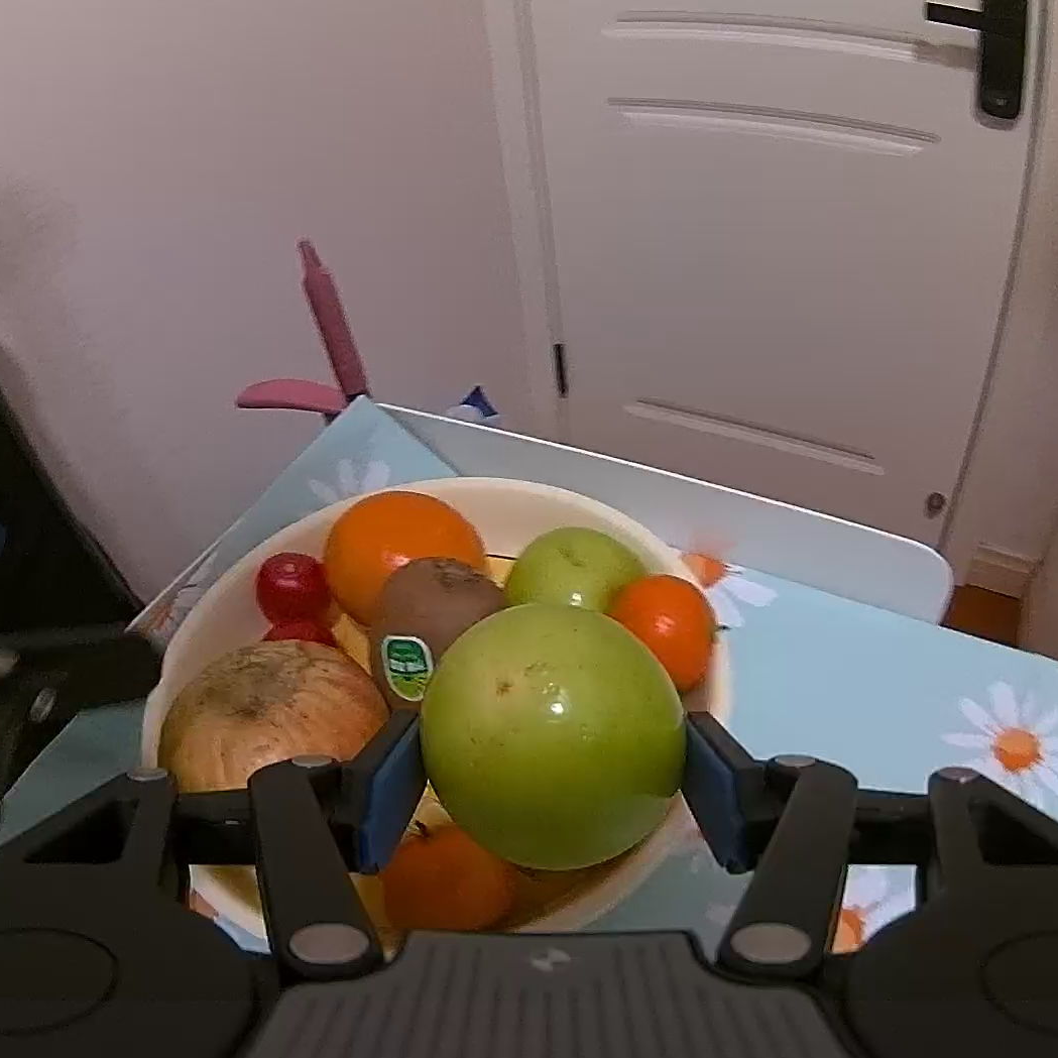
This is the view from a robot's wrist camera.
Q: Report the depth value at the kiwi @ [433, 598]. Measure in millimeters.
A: about 222 mm
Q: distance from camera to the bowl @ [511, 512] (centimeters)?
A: about 30.4 cm
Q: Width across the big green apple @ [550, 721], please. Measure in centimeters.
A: about 4.4 cm
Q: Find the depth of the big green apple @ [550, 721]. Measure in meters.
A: about 0.115 m
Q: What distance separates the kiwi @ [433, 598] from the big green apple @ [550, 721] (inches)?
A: about 4.5 in
